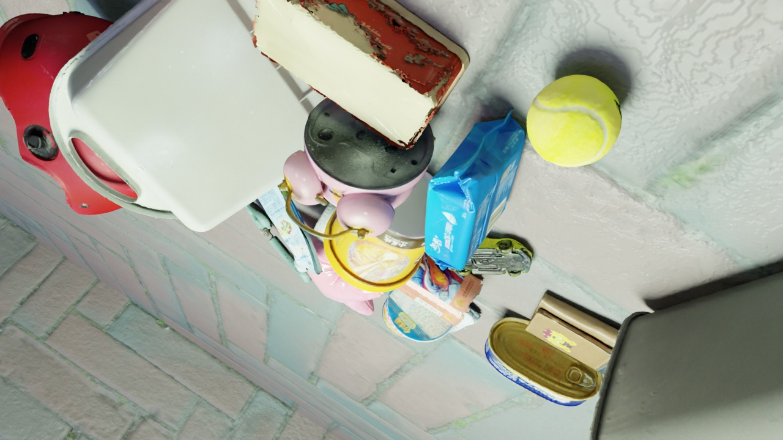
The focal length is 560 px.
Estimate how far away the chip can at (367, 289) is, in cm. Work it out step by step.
Edges: (310, 275), (478, 293)
True size parallel to the image plane ≈ 21.5 cm
Apparent size = sqrt((478 - 310)^2 + (293 - 275)^2) = 169 px
Distance from the camera = focal length * true size / apparent size = 560 * 21.5 / 169 = 71.2 cm
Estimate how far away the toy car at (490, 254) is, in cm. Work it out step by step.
Edges: (457, 272), (532, 254)
True size parallel to the image plane ≈ 8.7 cm
Apparent size = sqrt((532 - 457)^2 + (272 - 254)^2) = 77 px
Distance from the camera = focal length * true size / apparent size = 560 * 8.7 / 77 = 63.3 cm
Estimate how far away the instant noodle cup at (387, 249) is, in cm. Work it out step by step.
Edges: (322, 247), (430, 176)
True size parallel to the image plane ≈ 14.2 cm
Apparent size = sqrt((430 - 322)^2 + (247 - 176)^2) = 129 px
Distance from the camera = focal length * true size / apparent size = 560 * 14.2 / 129 = 61.6 cm
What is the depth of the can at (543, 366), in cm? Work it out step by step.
Edges: (491, 326), (589, 398)
True size parallel to the image plane ≈ 15.6 cm
Apparent size = sqrt((589 - 491)^2 + (398 - 326)^2) = 122 px
Distance from the camera = focal length * true size / apparent size = 560 * 15.6 / 122 = 71.6 cm
